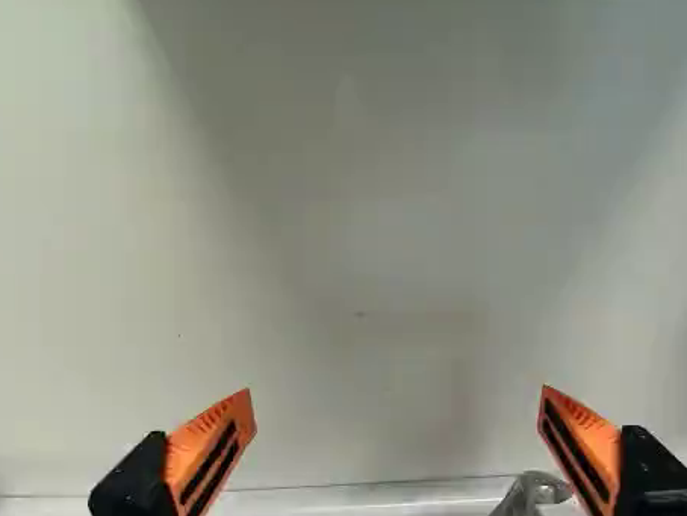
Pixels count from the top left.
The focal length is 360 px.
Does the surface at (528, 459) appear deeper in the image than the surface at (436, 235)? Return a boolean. true
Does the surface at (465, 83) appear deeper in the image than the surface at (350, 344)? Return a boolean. false
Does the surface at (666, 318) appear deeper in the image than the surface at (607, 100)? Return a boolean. true
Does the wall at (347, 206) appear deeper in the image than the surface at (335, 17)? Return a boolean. true
